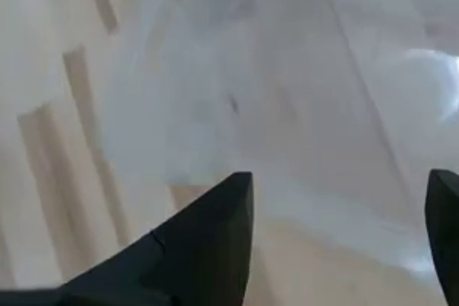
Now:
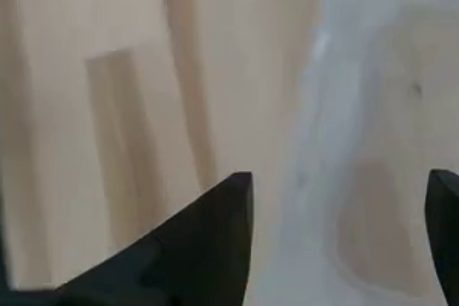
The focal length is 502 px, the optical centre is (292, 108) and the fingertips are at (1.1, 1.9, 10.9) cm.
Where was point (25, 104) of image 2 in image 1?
out of view
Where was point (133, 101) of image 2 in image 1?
[53, 141]
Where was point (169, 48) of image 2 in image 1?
[73, 100]
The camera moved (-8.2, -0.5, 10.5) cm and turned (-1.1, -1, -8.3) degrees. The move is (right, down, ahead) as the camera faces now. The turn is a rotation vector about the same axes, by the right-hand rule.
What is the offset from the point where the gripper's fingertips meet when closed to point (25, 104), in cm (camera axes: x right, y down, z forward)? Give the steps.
Same point in image 1: out of view, so can't triangulate
Depth ≈ 25.4 cm
Right of the camera = (x - centre x) × depth / focal length = (25 - 292) × 25.4 / 502 = -13.5 cm
Down from the camera = (y - centre y) × depth / focal length = (104 - 108) × 25.4 / 502 = -0.2 cm
From the fingertips = (right, down, depth) - fingertips = (-13.5, -0.2, 25.4) - (1.1, 1.9, 10.9) = (-14.6, -2.1, 14.5) cm
Would the fingertips close on that exact spot? no
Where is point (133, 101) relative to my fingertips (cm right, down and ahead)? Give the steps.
Same point in image 1: (53, 141)
Lens distortion: small
Without the rotation = (53, 141) rotated by (1.1, 1, 8.3) degrees = (62, 97)
Parallax in x = 62 - 133 = -71 px
Pixels from centre = 62 - 292 = -230 px
Depth = (focal length × move right - pixels from centre × move ahead) / parallax = (502 × (-8.2) - (-230) × 10.5) / (-71) = (-4116.4 - (-2415)) / (-71) = -1701.4 / (-71) = 24.0 cm
Right of the camera = (x - centre x) × depth / focal length = (133 - 292) × 24.0 / 502 = -7.6 cm
Down from the camera = (y - centre y) × depth / focal length = (101 - 108) × 24.0 / 502 = -0.3 cm
From the fingertips = (right, down, depth) - fingertips = (-7.6, -0.3, 24.0) - (1.1, 1.9, 10.9) = (-8.7, -2.2, 13.1) cm
Would the fingertips close on that exact spot? no
